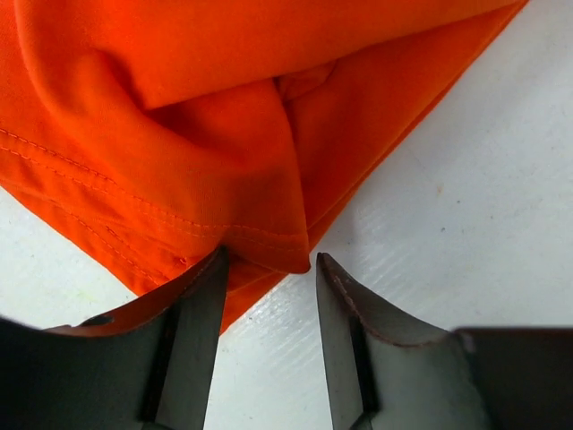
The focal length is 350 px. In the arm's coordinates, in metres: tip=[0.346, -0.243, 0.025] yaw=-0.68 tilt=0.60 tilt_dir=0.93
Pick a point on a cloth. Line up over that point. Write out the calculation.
Cloth: pixel (172, 129)
Where the gripper would land: (271, 258)
Offset right in the picture ≈ -0.034 m
Offset up in the picture ≈ 0.053 m
Picture right, in the arm's axes = (cos(yaw), sin(yaw)) = (cos(-0.68), sin(-0.68)) = (0.778, -0.629)
Picture up, in the arm's axes = (-sin(yaw), cos(yaw)) = (0.629, 0.778)
Move = offset right × picture right + offset up × picture up = -0.034 × (0.778, -0.629) + 0.053 × (0.629, 0.778) = (0.007, 0.063) m
Goal = tip + move = (0.346, -0.243) + (0.007, 0.063) = (0.353, -0.180) m
Length of the move = √(0.007² + 0.063²) = 0.063 m
Lined up before moving (within 0.02 m)? 0.063 ≥ 0.02, so no
